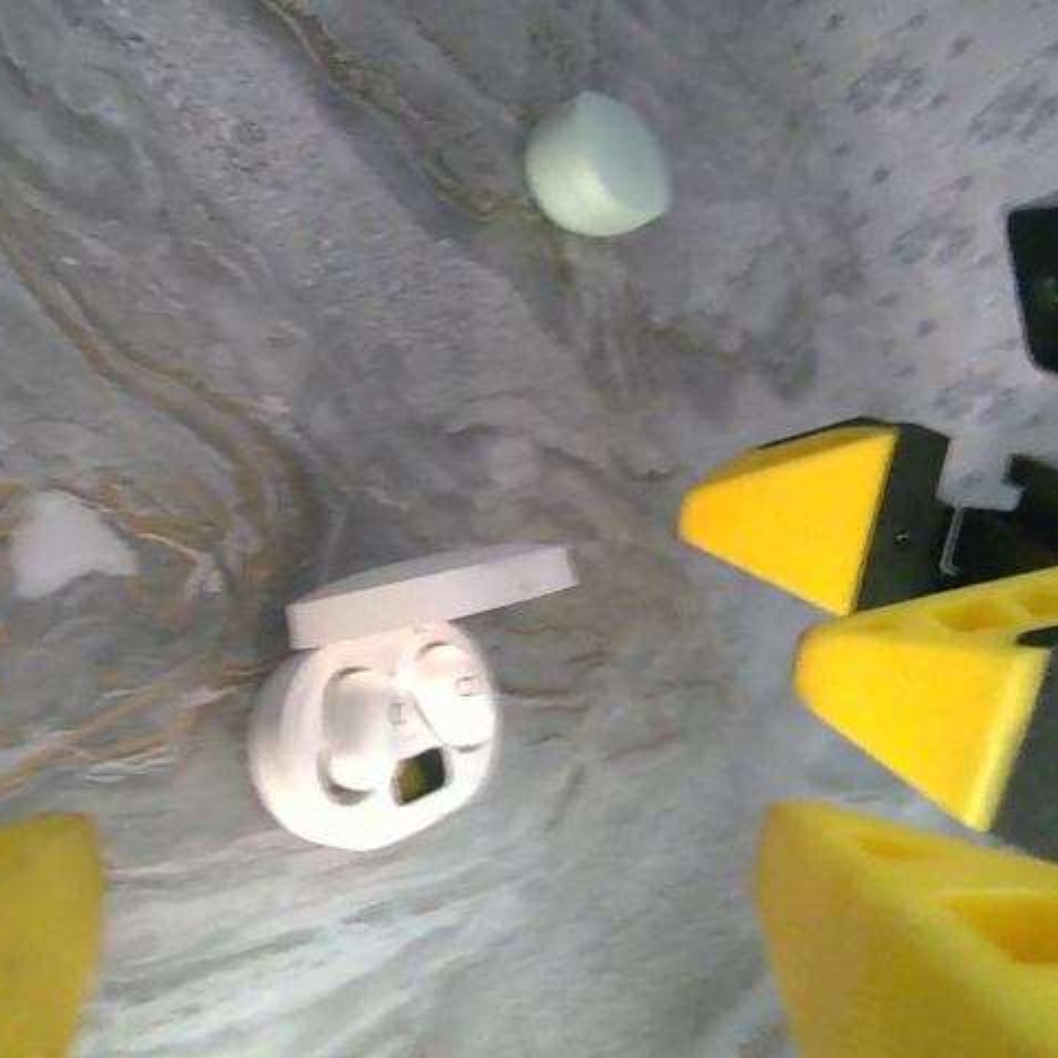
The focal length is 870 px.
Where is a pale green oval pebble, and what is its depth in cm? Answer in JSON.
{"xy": [598, 164], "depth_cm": 26.9}
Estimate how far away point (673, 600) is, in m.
0.296
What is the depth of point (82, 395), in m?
0.156
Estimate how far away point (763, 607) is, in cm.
35.0
